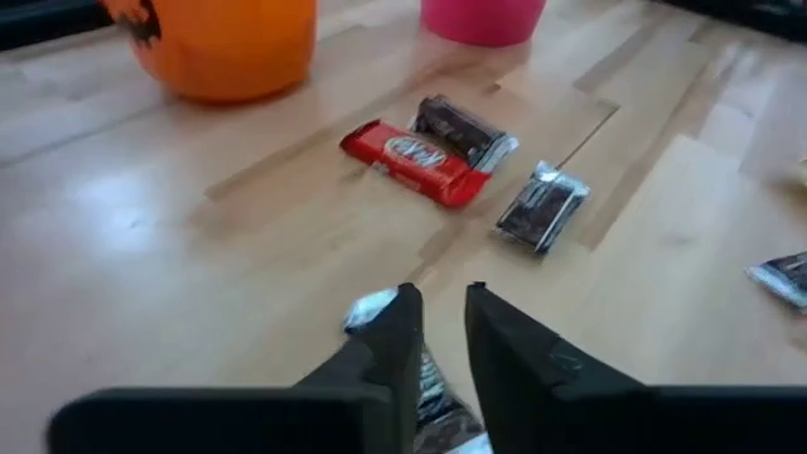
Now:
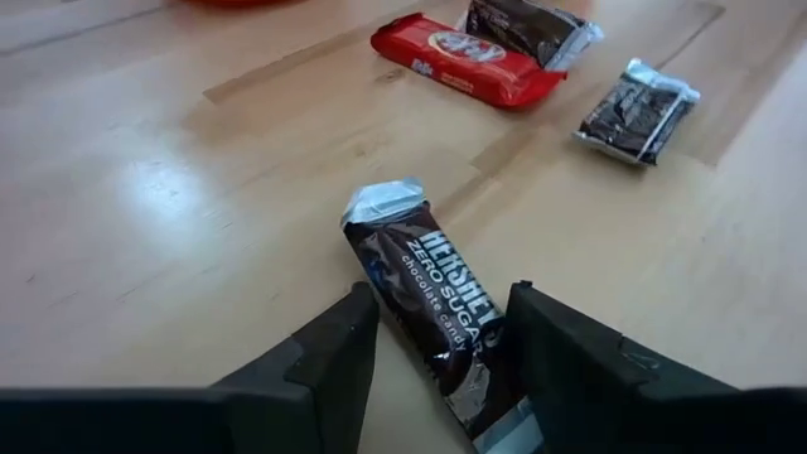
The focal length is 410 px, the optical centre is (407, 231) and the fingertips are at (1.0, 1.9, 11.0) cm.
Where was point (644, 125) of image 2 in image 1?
[544, 220]
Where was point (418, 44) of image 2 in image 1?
[377, 148]
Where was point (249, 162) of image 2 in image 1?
[247, 255]
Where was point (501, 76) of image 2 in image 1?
[441, 179]
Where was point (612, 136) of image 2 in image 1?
[520, 231]
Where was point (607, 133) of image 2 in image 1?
[516, 228]
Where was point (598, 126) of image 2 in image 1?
[510, 223]
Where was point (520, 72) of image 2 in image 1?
[455, 175]
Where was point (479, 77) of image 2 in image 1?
[425, 179]
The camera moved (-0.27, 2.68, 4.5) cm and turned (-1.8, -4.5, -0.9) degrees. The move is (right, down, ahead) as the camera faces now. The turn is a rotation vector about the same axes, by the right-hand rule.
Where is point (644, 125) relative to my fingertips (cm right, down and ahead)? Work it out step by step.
In image 1: (544, 220)
Lens distortion: small
Without the rotation = (544, 220) rotated by (1.8, 4.5, 0.9) degrees = (581, 209)
Parallax in y = 209 − 125 = 84 px
Pixels from centre = 209 − 231 = -22 px
Depth = (focal length × move down − pixels from centre × move ahead) / parallax = (410 × 2.68 − (-22) × 4.5) / 84 = (1098.8 − (-99)) / 84 = 1197.8 / 84 = 14.3 cm
Right of the camera = (x − centre x) × depth / focal length = (644 − 407) × 14.3 / 410 = 8.3 cm
Down from the camera = (y − centre y) × depth / focal length = (125 − 231) × 14.3 / 410 = -3.7 cm
From the fingertips = (right, down, depth) − fingertips = (8.3, -3.7, 14.3) − (1.0, 1.9, 11.0) = (7.3, -5.6, 3.3) cm
Between the fingers? no
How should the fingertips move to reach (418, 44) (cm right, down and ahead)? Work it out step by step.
In image 1: (377, 148)
Lens distortion: small
Without the rotation = (377, 148) rotated by (1.8, 4.5, 0.9) degrees = (411, 135)
Parallax in y = 135 − 44 = 91 px
Pixels from centre = 135 − 231 = -96 px
Depth = (focal length × move down − pixels from centre × move ahead) / parallax = (410 × 2.68 − (-96) × 4.5) / 91 = (1098.8 − (-432)) / 91 = 1530.8 / 91 = 16.8 cm
Right of the camera = (x − centre x) × depth / focal length = (418 − 407) × 16.8 / 410 = 0.5 cm
Down from the camera = (y − centre y) × depth / focal length = (44 − 231) × 16.8 / 410 = -7.7 cm
From the fingertips = (right, down, depth) − fingertips = (0.5, -7.7, 16.8) − (1.0, 1.9, 11.0) = (-0.5, -9.6, 5.8) cm
Between the fingers? no
